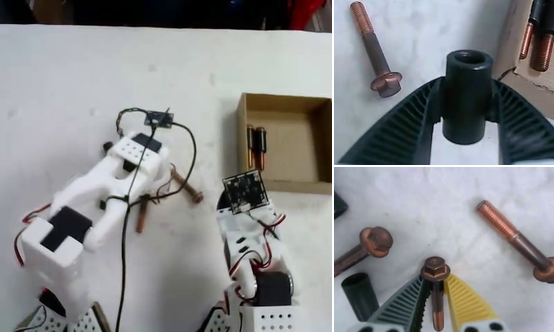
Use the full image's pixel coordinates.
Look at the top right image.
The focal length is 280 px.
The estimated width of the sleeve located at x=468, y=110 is 0.8 in.
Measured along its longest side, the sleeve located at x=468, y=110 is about 1.6 in.
